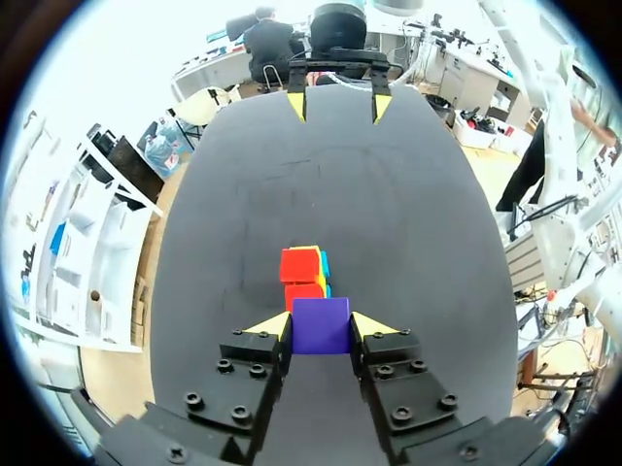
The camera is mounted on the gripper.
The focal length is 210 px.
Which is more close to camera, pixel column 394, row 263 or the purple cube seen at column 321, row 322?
purple cube seen at column 321, row 322
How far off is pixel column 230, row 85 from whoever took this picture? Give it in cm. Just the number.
218.8
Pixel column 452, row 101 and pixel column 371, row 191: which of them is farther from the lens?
pixel column 452, row 101
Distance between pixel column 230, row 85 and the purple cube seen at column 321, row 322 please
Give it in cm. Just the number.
336.3
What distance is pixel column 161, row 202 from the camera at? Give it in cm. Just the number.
144.9
